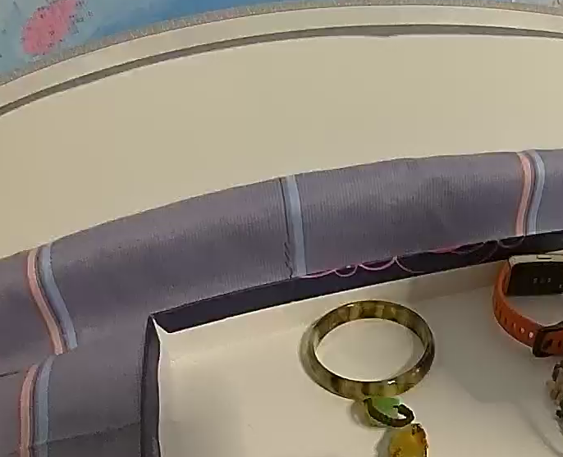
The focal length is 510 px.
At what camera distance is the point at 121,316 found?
318 mm

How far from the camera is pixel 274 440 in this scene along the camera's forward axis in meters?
0.205

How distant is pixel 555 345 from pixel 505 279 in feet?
0.166

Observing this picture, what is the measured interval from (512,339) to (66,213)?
284 mm

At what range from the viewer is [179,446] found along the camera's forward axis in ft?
0.690

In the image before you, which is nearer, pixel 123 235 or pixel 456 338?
pixel 456 338

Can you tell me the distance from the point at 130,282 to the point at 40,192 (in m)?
0.088

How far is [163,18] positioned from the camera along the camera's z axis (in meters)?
0.273

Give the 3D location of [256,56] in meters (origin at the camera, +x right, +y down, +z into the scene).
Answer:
(-0.020, -0.104, 0.294)

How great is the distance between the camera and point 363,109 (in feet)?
1.048

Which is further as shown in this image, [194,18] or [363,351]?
[194,18]

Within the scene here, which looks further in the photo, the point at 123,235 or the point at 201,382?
the point at 123,235

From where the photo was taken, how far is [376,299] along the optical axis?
26.3 centimetres

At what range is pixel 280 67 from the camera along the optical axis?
30.0 cm

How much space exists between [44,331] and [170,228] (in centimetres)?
11.1

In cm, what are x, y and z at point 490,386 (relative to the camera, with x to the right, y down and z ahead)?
(9.6, 7.2, 20.9)

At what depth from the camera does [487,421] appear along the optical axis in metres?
0.193

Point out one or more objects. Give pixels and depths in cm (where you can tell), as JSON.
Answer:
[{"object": "orange watch", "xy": [550, 303], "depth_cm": 25.2}, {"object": "green-brown bangle", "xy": [369, 349]}]
